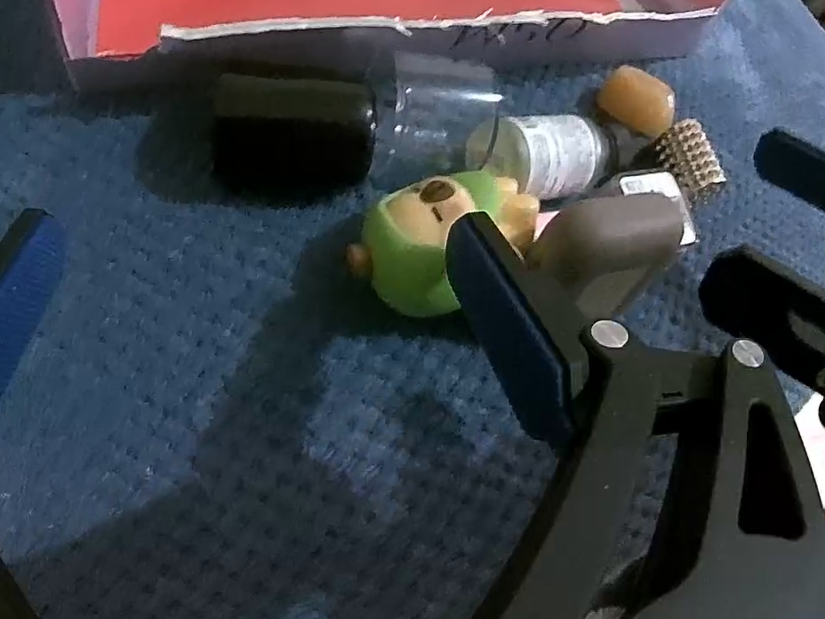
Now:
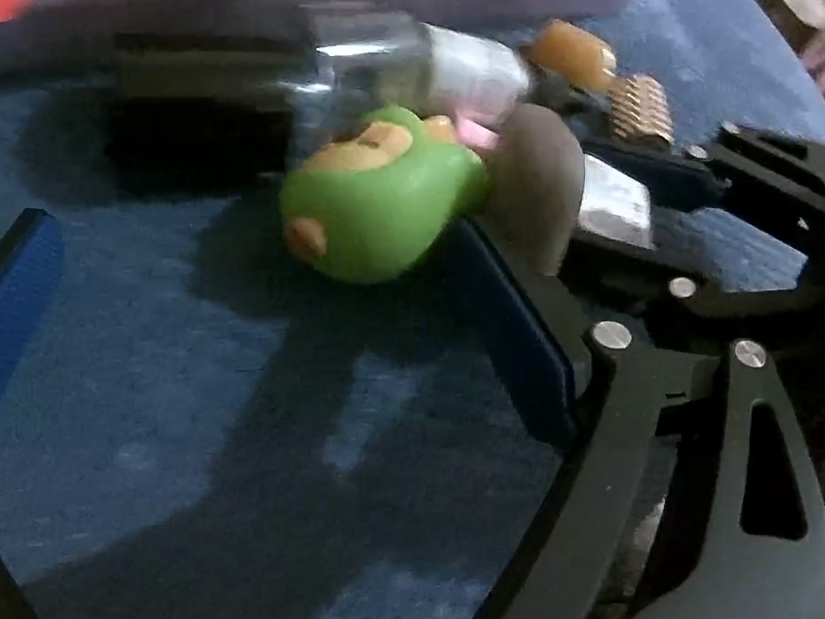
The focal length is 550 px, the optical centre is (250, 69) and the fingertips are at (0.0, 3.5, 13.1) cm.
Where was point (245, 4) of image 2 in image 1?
[339, 46]
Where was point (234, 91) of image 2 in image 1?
[326, 114]
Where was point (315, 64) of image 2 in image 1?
[396, 100]
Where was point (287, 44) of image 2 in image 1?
[374, 78]
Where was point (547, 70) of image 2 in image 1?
[612, 114]
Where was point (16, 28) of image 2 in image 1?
[146, 55]
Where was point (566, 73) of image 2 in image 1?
[629, 117]
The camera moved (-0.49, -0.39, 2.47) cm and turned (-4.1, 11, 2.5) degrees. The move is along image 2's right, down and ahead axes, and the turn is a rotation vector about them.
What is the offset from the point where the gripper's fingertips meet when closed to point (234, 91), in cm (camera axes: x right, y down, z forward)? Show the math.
In image 1: (326, 114)
Lens distortion: too large to triangulate
Estimated depth ≈ 12.1 cm
Right of the camera = (x - centre x) × depth / focal length = (234 - 250) × 12.1 / 550 = -0.4 cm
Down from the camera = (y - centre y) × depth / focal length = (91 - 69) × 12.1 / 550 = 0.5 cm
From the fingertips = (right, down, depth) - fingertips = (-0.4, 0.5, 12.1) - (0.0, 3.5, 13.1) = (-0.4, -3.0, -1.0) cm
Would the fingertips close on that exact spot? no
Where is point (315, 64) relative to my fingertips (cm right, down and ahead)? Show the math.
In image 1: (396, 100)
Lens distortion: too large to triangulate
Estimated depth ≈ 12.8 cm
Right of the camera = (x - centre x) × depth / focal length = (315 - 250) × 12.8 / 550 = 1.5 cm
Down from the camera = (y - centre y) × depth / focal length = (64 - 69) × 12.8 / 550 = -0.1 cm
From the fingertips = (right, down, depth) - fingertips = (1.5, -0.1, 12.8) - (0.0, 3.5, 13.1) = (1.5, -3.6, -0.3) cm
Would the fingertips close on that exact spot? no
